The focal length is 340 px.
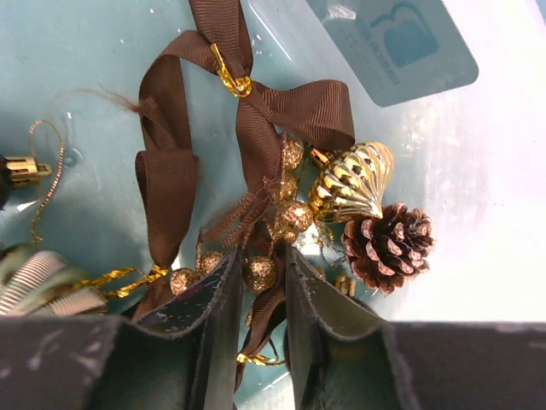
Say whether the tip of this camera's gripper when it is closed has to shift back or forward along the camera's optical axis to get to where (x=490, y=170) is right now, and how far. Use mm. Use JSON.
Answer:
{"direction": "forward", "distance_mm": 22}

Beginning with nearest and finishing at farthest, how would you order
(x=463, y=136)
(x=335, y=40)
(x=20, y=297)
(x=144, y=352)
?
(x=144, y=352) → (x=20, y=297) → (x=335, y=40) → (x=463, y=136)

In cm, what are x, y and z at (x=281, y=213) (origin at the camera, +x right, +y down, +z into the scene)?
(0.3, 0.2, 13.3)

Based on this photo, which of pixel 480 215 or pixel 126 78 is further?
pixel 480 215

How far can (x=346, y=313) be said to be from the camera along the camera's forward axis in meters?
0.079

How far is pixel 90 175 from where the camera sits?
0.456ft

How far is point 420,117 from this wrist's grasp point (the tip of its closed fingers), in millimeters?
96

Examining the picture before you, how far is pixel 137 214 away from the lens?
0.481 ft

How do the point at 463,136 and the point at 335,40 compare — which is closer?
the point at 335,40

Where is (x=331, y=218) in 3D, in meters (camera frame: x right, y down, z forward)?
(0.024, 0.004, 0.140)

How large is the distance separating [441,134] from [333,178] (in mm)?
70

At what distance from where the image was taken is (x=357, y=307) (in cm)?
8.5

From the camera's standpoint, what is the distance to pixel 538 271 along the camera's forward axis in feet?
0.633

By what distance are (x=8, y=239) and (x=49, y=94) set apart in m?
0.060

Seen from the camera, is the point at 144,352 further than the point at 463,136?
No

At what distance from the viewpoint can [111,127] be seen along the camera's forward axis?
13.6cm

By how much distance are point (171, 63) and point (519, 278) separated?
0.215 m

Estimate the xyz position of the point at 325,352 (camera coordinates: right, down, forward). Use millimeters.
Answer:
(7, 19, 44)

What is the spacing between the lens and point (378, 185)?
0.133 meters

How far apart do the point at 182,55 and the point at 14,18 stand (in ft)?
0.206

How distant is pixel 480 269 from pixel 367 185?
10.6cm

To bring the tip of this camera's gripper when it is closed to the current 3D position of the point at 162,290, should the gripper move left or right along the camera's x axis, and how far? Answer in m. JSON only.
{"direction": "left", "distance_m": 0.041}

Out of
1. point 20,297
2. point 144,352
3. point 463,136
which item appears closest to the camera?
point 144,352

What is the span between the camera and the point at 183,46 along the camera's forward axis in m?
0.123

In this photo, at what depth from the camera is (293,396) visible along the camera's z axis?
3.37 inches

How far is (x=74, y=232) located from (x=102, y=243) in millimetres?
12

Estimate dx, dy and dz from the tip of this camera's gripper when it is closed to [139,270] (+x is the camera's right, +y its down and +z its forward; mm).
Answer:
(-56, 8, 1)
